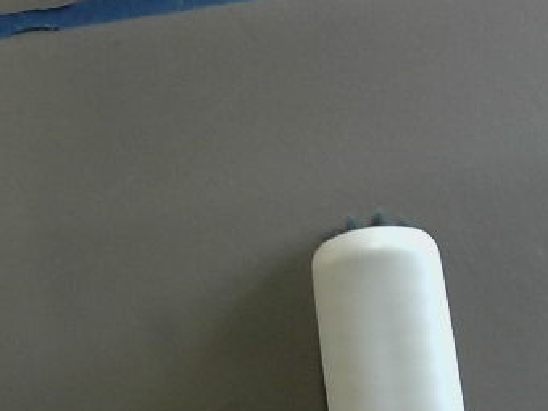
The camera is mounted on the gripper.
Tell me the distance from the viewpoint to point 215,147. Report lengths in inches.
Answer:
11
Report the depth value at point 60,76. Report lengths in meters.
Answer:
0.29
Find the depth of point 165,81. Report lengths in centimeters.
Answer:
29
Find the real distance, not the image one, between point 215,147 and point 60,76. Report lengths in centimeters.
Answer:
7
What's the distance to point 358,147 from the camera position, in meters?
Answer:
0.28
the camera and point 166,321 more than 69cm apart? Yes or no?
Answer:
No
